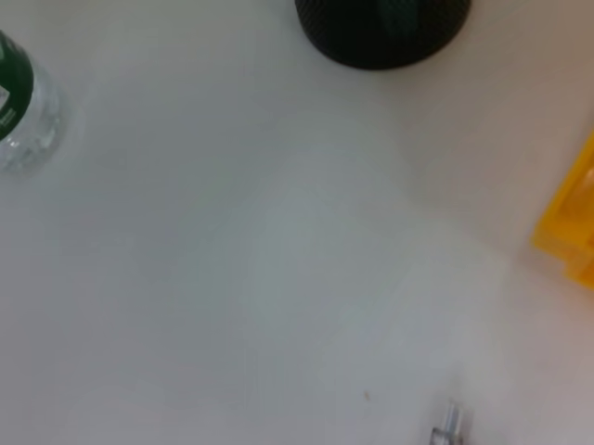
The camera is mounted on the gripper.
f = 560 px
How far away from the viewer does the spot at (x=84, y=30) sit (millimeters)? 283 millimeters
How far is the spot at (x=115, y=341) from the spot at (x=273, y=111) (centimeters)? 11.9 centimeters
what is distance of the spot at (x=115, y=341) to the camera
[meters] 0.234 meters
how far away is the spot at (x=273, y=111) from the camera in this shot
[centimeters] 25.2 centimeters
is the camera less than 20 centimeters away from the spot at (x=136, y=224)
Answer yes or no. no
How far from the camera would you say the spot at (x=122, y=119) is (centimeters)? 26.4 centimeters
